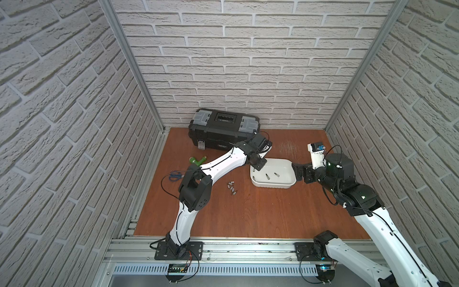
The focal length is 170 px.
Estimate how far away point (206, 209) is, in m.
0.875
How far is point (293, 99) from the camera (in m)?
1.085
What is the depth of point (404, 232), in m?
0.695
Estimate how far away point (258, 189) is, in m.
0.939
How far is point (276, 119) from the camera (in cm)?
120.8
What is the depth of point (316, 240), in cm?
67.7
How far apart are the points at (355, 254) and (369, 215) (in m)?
0.232
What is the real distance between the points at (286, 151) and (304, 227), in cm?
45.3
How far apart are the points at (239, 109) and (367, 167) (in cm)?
78.1
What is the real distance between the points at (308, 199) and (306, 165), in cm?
39.2
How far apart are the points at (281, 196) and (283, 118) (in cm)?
54.9
